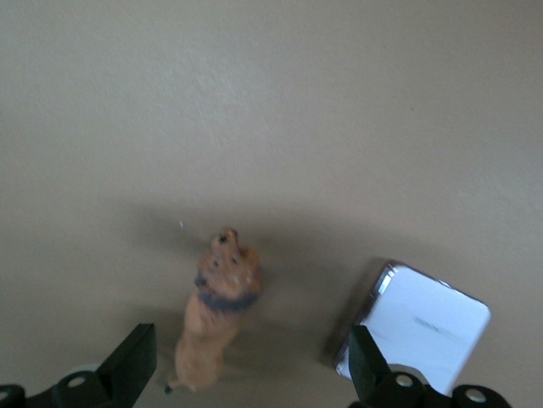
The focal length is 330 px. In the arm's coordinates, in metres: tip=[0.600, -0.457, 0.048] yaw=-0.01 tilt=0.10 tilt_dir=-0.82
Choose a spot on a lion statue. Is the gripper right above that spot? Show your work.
Lion statue: at (215, 319)
Spot straight below the gripper: (253, 311)
Offset right in the image ≈ -0.021 m
Offset up in the image ≈ 0.000 m
Image right, in the arm's axes = (cos(yaw), sin(yaw)) = (cos(-0.01), sin(-0.01)) = (1.000, -0.010)
Image up, in the arm's axes = (-sin(yaw), cos(yaw)) = (0.010, 1.000)
Move = offset right × image right + offset up × image up = -0.021 × (1.000, -0.010) + 0.000 × (0.010, 1.000) = (-0.021, 0.000) m
Target = tip + move = (0.600, -0.457) + (-0.021, 0.000) = (0.579, -0.457) m
Length of the move = √((-0.021)² + 0.000²) = 0.021 m
Lined up (within 0.02 m)? 0.021 ≥ 0.02, so no
